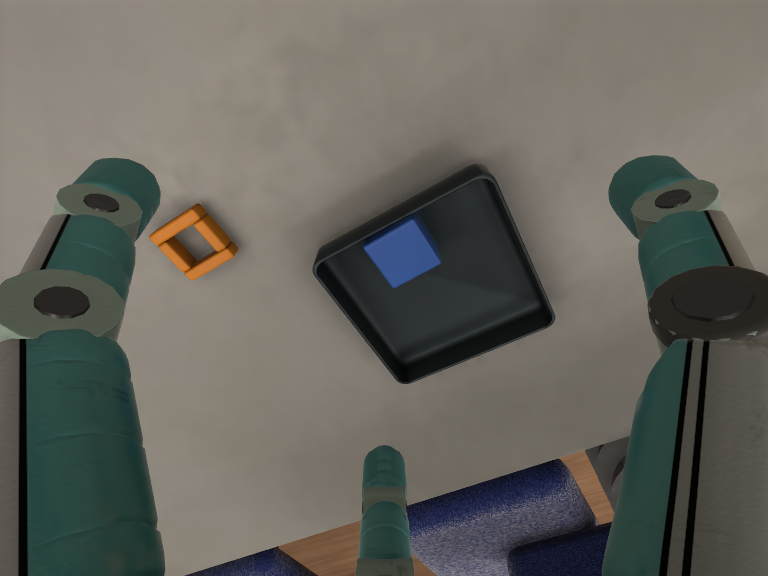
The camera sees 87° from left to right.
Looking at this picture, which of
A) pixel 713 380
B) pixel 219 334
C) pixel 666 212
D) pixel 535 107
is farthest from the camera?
pixel 219 334

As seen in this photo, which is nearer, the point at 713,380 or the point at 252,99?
the point at 713,380

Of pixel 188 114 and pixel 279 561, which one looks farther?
pixel 279 561

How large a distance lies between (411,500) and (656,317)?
499mm

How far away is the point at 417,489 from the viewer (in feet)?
1.585

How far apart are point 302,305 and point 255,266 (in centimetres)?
5.0

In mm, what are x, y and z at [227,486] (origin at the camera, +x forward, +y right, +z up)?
(481, -187, -237)

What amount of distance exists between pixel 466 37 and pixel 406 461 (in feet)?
1.332

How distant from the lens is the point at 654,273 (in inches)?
3.13

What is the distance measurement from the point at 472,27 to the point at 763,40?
17.1cm

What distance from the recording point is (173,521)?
52.3 centimetres

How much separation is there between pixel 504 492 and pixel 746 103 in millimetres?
895

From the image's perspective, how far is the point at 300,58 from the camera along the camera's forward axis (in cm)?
24.2

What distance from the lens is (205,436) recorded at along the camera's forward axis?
16.96 inches

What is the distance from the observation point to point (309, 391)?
15.51 inches

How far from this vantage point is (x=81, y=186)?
9.1 cm

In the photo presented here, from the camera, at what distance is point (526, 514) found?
3.075 feet

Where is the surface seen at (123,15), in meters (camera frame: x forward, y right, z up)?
(0.230, -0.149, 0.156)

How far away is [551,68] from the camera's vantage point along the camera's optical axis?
0.802ft

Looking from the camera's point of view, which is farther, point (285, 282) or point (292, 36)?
point (285, 282)

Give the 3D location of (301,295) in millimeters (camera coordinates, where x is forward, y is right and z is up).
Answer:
(333, -68, -6)

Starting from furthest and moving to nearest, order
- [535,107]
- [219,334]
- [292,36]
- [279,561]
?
[279,561] > [219,334] > [535,107] > [292,36]

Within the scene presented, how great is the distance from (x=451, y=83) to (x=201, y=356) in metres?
0.307
